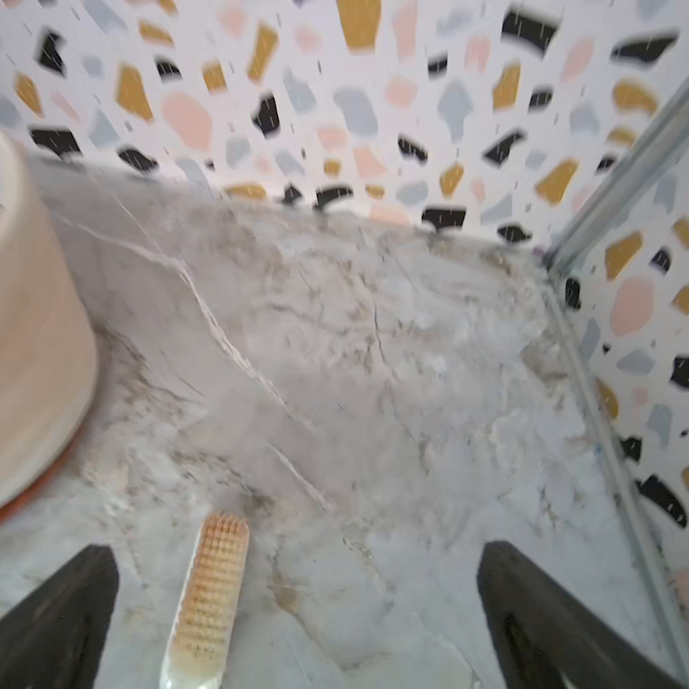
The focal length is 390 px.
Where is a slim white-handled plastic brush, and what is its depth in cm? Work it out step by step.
Position in the image: (194, 661)
Endpoints: (181, 597), (235, 612)
Span in pixels = sqrt((235 - 181)^2 + (612 - 597)^2) = 56 px
Physical span: about 3.3 cm
Depth = focal length * physical span / span in pixels = 390 * 3.3 / 56 = 23.0 cm
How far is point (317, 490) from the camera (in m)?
0.30
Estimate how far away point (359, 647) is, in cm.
24.6
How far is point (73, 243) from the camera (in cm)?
39.4
